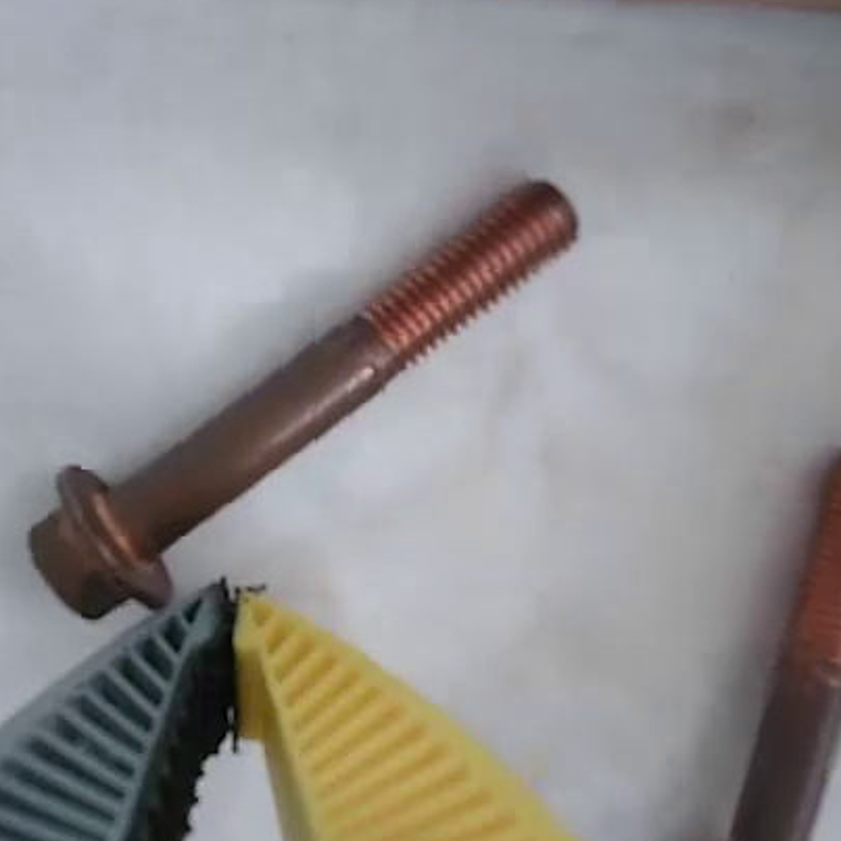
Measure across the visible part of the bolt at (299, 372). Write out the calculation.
Real size: about 7.8 cm
Edges: (53, 587), (509, 190)
Size in pixels = sqrt((509 - 53)^2 + (587 - 190)^2) = 605 px
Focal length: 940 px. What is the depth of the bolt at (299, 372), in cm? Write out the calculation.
Distance = focal length * real size / size in pixels = 940 * 7.8 / 605 = 12.1 cm
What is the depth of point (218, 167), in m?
0.120
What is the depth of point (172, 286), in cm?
12.2
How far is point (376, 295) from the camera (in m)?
0.123
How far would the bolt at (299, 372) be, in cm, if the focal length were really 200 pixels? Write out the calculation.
Distance = focal length * real size / size in pixels = 200 * 7.8 / 605 = 2.6 cm
